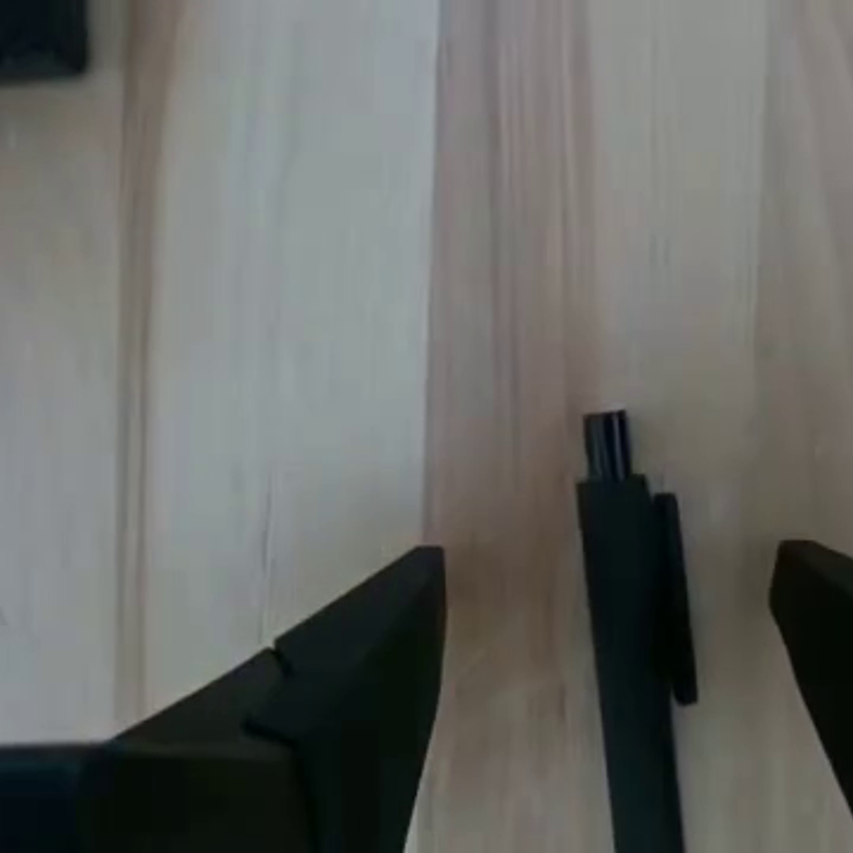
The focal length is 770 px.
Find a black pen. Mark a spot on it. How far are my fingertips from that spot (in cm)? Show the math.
Where the fingertips would meet: at (608, 568), depth ≈ 11.0 cm
Black pen: at (631, 640), depth ≈ 10.8 cm
Forward = object depth − fingertip depth = 10.8 − 11.0 = -0.2 cm
Right of the fingertips ≈ 0.3 cm
Down from the fingertips ≈ 1.0 cm
Total distance = √(forward² + right² + down²) = √((-0.2)² + 0.3² + 1.0²) = 1.1 cm
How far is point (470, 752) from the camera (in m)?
0.114
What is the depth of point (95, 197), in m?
0.113
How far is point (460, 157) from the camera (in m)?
0.110
